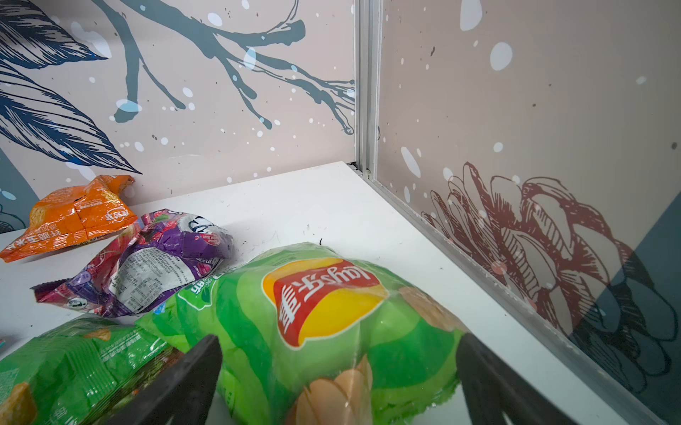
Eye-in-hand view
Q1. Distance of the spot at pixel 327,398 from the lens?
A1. 9.6 centimetres

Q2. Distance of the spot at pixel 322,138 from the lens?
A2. 51.5 centimetres

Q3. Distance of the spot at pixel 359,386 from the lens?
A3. 10.0 centimetres

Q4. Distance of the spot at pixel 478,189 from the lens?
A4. 30.1 centimetres

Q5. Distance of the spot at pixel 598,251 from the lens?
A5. 20.6 centimetres

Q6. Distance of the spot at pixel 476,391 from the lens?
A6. 8.4 centimetres

